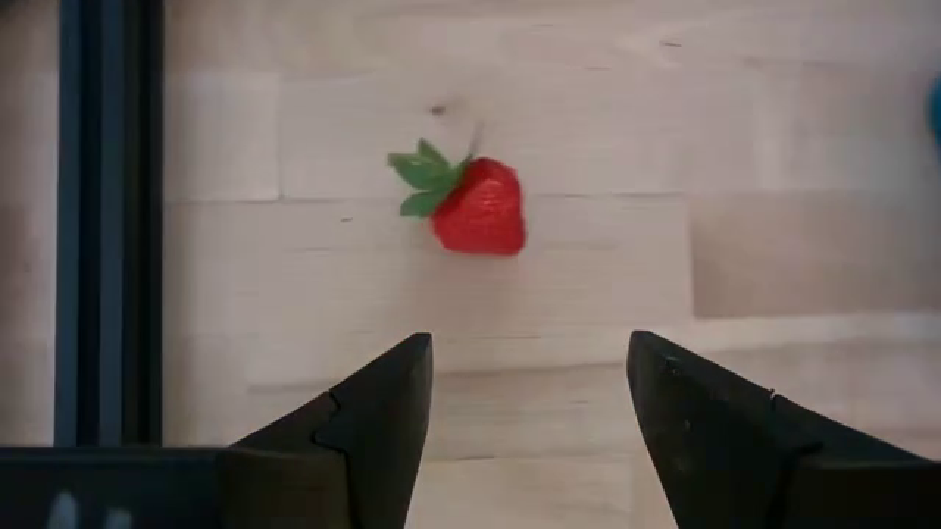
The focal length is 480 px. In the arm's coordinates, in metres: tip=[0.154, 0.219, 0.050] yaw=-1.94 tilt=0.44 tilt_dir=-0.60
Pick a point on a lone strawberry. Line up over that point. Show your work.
Lone strawberry: at (478, 206)
Going straight down, the gripper lands at: (486, 336)
Offset right in the picture ≈ -0.006 m
Offset up in the picture ≈ 0.041 m
Picture right, in the arm's axes = (cos(yaw), sin(yaw)) = (cos(-1.94), sin(-1.94)) = (-0.361, -0.933)
Picture up, in the arm's axes = (-sin(yaw), cos(yaw)) = (0.933, -0.361)
Move = offset right · picture right + offset up · picture up = -0.006 · (-0.361, -0.933) + 0.041 · (0.933, -0.361) = (0.040, -0.009) m
Goal = tip + move = (0.154, 0.219) + (0.040, -0.009) = (0.194, 0.210) m
Distance to move = √(0.040² + (-0.009)²) = 0.041 m
Lined up already (within 0.02 m)? 0.041 ≥ 0.02, so no
